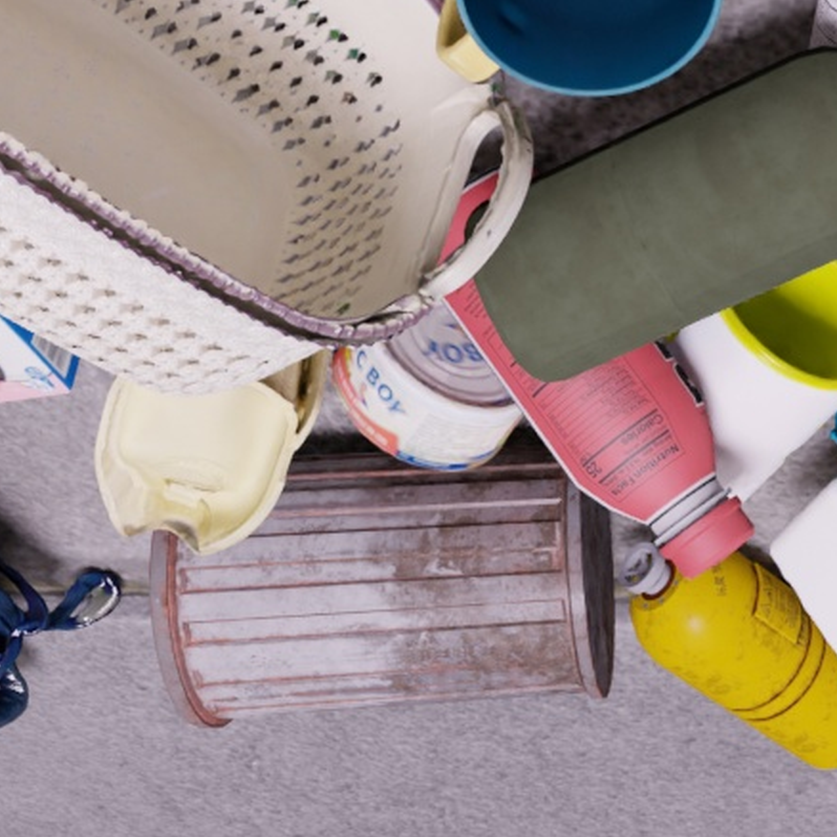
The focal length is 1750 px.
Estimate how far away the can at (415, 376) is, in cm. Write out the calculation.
Endpoints: (418, 319), (488, 461)
Physical span ≈ 6.8 cm
Apparent span = √((488 - 418)² + (461 - 319)²) = 158 px
Distance from the camera = focal length × physical span / apparent span = 1750 × 6.8 / 158 = 75.3 cm
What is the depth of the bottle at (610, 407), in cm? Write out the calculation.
Endpoints: (464, 193), (726, 560)
Physical span ≈ 17.9 cm
Apparent span = √((726 - 464)² + (560 - 193)²) = 451 px
Distance from the camera = focal length × physical span / apparent span = 1750 × 17.9 / 451 = 69.5 cm
